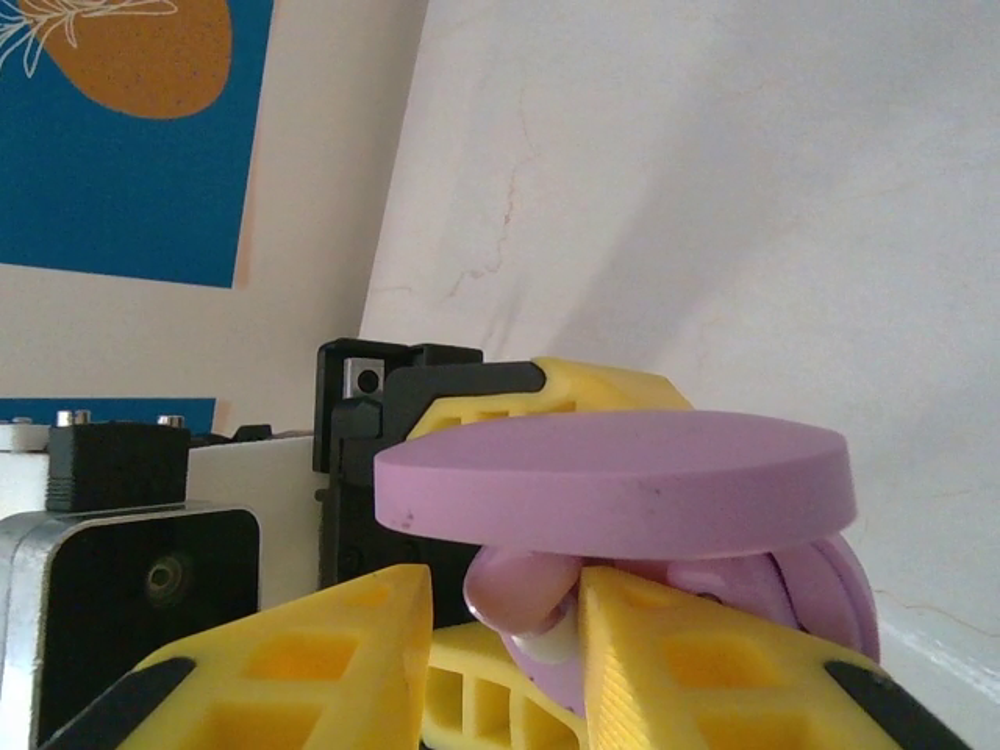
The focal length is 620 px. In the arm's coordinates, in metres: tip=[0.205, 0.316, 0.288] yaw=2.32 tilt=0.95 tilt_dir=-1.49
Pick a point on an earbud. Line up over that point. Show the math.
Earbud: at (524, 586)
Where the gripper would land: (951, 476)
Offset right in the image ≈ 0.010 m, ignoring height (the point only appears left of the landing spot because of the viewpoint)
Offset up in the image ≈ 0.005 m, ignoring height (the point only appears below the landing spot because of the viewpoint)
Image right, in the arm's axes = (cos(yaw), sin(yaw)) = (cos(2.32), sin(2.32)) = (-0.681, 0.732)
Image up, in the arm's axes = (-sin(yaw), cos(yaw)) = (-0.732, -0.681)
Move = offset right × image right + offset up × image up = 0.010 × (-0.681, 0.732) + 0.005 × (-0.732, -0.681) = (-0.010, 0.004) m
Goal = tip + move = (0.205, 0.316) + (-0.010, 0.004) = (0.195, 0.320) m
Distance to move = √((-0.010)² + 0.004²) = 0.011 m
Lined up to begin with (within 0.02 m)? 0.011 < 0.02, so yes
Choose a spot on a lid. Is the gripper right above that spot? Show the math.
Lid: at (617, 485)
Where the gripper would land: (951, 476)
Offset right in the image ≈ 0.036 m, ignoring height (the point only appears left of the landing spot because of the viewpoint)
Offset up in the image ≈ 0.021 m
Image right, in the arm's axes = (cos(yaw), sin(yaw)) = (cos(2.32), sin(2.32)) = (-0.681, 0.732)
Image up, in the arm's axes = (-sin(yaw), cos(yaw)) = (-0.732, -0.681)
Move = offset right × image right + offset up × image up = 0.036 × (-0.681, 0.732) + 0.021 × (-0.732, -0.681) = (-0.040, 0.012) m
Goal = tip + move = (0.205, 0.316) + (-0.040, 0.012) = (0.165, 0.328) m
Distance to move = √((-0.040)² + 0.012²) = 0.042 m
Lined up (within 0.02 m)? 0.042 ≥ 0.02, so no
